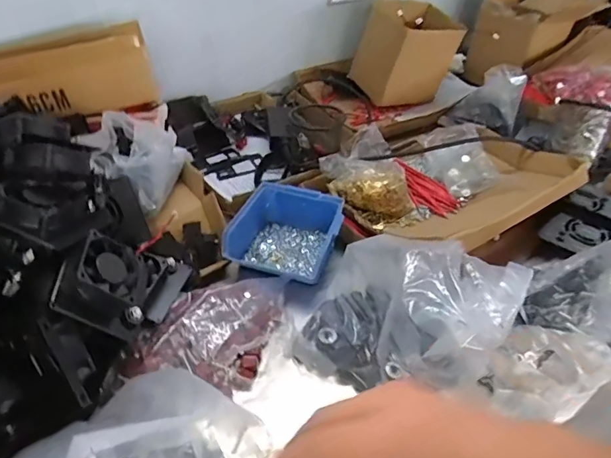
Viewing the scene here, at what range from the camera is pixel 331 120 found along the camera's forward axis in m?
0.879

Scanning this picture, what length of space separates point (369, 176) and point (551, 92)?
51.0 cm

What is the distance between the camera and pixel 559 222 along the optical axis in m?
0.630

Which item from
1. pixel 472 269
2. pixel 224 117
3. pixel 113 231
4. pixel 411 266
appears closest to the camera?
pixel 411 266

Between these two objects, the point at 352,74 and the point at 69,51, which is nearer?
the point at 69,51

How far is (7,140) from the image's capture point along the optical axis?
0.436 metres

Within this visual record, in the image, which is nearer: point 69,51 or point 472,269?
point 472,269

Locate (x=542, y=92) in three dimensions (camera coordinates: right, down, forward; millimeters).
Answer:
(477, -274, 951)

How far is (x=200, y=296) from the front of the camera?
498 mm

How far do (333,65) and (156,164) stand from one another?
1.899 feet

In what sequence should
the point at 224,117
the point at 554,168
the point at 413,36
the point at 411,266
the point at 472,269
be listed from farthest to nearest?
the point at 413,36 → the point at 224,117 → the point at 554,168 → the point at 472,269 → the point at 411,266

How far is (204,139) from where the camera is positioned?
0.807m

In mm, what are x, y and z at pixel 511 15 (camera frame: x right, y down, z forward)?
(451, -470, 1034)

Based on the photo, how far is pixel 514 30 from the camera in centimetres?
101.9

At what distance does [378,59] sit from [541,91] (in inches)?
13.42

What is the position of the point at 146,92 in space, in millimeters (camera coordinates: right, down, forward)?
(-236, -201, 670)

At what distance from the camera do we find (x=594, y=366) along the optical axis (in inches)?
18.48

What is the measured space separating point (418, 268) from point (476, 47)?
2.822 feet

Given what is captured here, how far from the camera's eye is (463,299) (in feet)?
1.212

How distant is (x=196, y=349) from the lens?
45.8 centimetres

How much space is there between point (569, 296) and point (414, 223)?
210mm

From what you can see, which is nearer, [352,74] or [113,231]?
[113,231]

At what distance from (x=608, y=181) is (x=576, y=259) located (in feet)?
0.892
